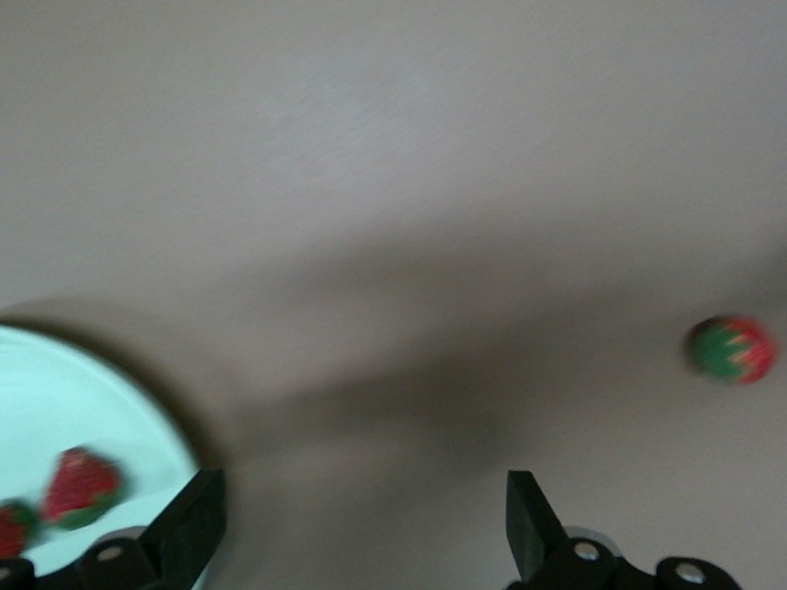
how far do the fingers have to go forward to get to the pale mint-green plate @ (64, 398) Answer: 74 mm
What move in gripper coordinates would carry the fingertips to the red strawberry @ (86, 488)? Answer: 141 mm left / 35 mm down / 62 mm forward
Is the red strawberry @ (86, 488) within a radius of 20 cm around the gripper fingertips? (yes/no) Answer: Yes
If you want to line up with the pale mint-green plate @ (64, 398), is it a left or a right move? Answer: Left
